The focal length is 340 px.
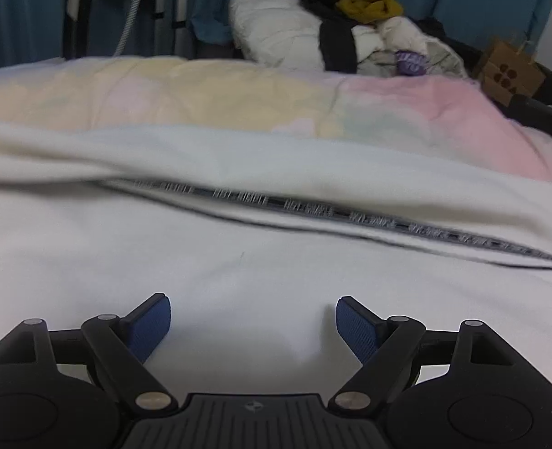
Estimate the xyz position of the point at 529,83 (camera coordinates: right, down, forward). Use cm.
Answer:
(121.3, -64.9, 115.9)

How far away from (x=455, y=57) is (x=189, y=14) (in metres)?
1.026

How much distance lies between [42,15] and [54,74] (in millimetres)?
1222

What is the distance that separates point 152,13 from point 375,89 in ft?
3.569

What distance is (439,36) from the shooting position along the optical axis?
1.016 metres

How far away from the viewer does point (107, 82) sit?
1.075ft

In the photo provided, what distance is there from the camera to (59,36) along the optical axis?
42.64 inches

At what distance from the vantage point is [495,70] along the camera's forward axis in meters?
1.232

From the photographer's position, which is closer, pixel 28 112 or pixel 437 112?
pixel 28 112

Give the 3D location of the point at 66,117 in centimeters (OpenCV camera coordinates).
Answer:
(-20.7, -10.6, 27.9)

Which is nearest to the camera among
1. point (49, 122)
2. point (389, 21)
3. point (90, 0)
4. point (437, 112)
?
point (49, 122)

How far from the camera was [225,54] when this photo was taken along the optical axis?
117.8 cm

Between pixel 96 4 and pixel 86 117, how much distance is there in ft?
3.877

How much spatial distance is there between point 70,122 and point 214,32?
1084 millimetres

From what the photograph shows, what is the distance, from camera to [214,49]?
3.888ft

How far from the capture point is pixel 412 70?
891 millimetres

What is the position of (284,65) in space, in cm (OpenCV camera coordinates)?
(2.6, -41.7, 82.4)

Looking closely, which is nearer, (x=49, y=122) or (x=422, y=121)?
(x=49, y=122)

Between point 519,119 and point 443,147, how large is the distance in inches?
32.23

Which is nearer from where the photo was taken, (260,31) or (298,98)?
(298,98)

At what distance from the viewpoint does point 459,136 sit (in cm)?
40.8

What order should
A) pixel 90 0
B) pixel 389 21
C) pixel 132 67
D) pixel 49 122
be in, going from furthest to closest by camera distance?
pixel 389 21
pixel 90 0
pixel 132 67
pixel 49 122

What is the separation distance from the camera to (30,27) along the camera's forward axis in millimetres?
1009
